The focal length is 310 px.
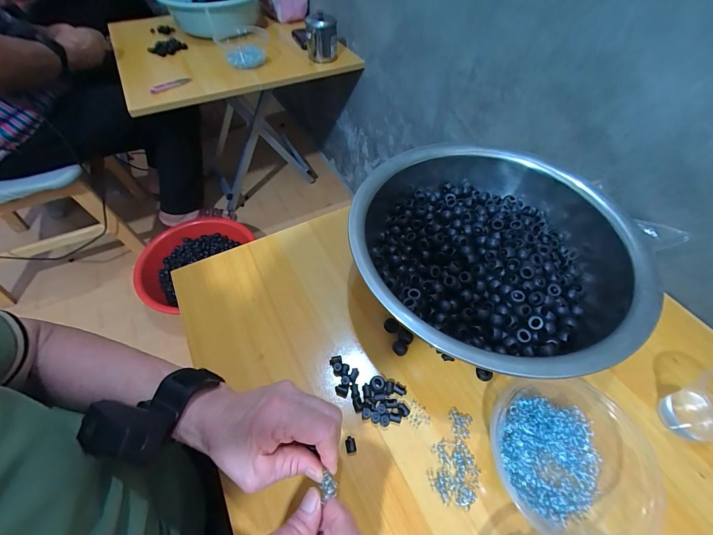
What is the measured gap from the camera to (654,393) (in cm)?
35.1

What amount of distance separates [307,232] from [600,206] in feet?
1.282

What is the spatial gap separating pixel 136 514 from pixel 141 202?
3.932 ft

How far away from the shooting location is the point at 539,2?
437 millimetres

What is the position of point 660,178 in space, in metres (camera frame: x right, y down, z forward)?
(0.381, -0.111, 0.385)

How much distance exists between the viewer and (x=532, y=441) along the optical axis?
302mm

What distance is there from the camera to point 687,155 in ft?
1.173

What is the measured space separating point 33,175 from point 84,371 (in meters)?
0.712

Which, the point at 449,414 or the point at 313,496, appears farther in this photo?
the point at 449,414

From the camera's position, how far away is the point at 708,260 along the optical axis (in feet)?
1.219

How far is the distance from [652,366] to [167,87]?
1.024 meters

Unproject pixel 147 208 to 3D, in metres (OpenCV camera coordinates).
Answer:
(-0.795, -0.223, 1.170)

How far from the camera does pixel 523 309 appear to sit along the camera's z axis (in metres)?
0.337

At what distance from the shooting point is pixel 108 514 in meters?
0.216

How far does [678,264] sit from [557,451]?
306 mm

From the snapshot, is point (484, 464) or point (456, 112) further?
point (456, 112)

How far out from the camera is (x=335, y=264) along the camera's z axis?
43.9cm

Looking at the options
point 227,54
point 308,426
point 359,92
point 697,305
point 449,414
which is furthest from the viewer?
point 359,92

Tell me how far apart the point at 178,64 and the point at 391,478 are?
1.038 metres

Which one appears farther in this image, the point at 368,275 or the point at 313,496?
the point at 368,275

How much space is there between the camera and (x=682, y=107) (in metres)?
0.350

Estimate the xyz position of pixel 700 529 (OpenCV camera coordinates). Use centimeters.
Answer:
(31.3, 23.8, 28.0)

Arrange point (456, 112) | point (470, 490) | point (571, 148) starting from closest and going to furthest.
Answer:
point (470, 490), point (571, 148), point (456, 112)
